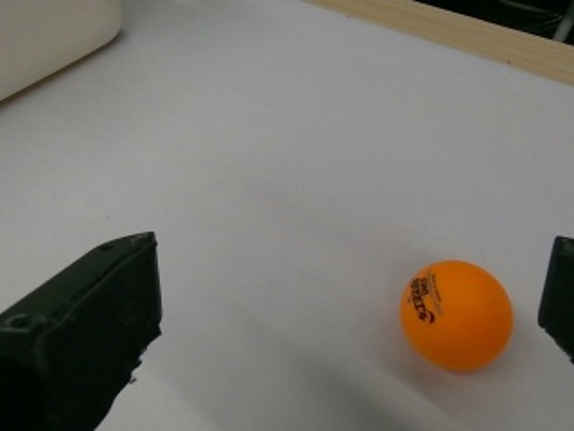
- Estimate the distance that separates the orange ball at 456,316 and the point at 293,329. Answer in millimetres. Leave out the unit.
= 67
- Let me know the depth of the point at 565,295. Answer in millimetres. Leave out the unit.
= 79
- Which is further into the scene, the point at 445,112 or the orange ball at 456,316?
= point at 445,112
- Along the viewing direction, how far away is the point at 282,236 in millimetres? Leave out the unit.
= 192
